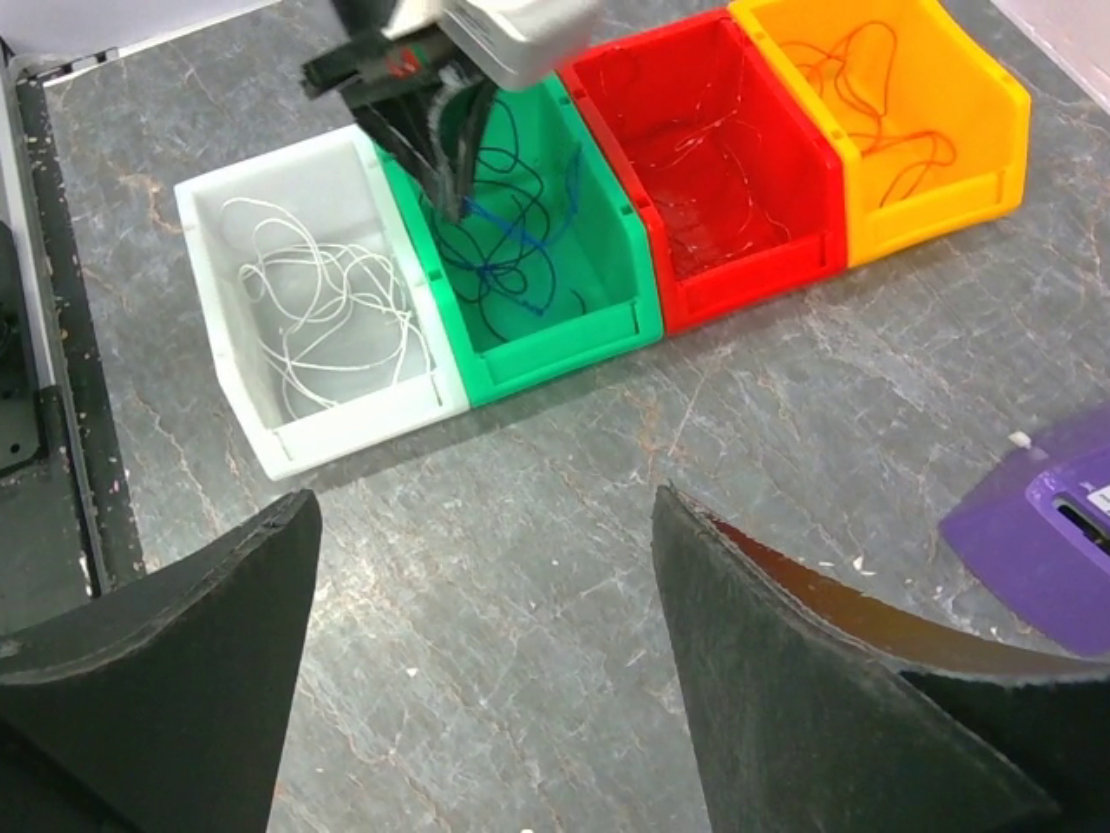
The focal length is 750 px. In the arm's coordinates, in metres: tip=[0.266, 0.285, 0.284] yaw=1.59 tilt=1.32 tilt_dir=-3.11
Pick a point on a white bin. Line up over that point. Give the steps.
White bin: at (307, 420)
Where the gripper would land: (511, 668)
Error right in the image ≈ -0.110 m
Error up in the image ≈ 0.127 m
Image right, in the arm's axes = (cos(yaw), sin(yaw)) = (cos(1.59), sin(1.59)) = (-0.019, 1.000)
Image up, in the arm's axes = (-sin(yaw), cos(yaw)) = (-1.000, -0.019)
Move = error right × image right + error up × image up = -0.110 × (-0.019, 1.000) + 0.127 × (-1.000, -0.019) = (-0.125, -0.112) m
Target = tip + move = (0.266, 0.285) + (-0.125, -0.112) = (0.141, 0.173) m
Length of the move = √((-0.125)² + (-0.112)²) = 0.168 m
Lined up already (within 0.02 m)? 0.168 ≥ 0.02, so no
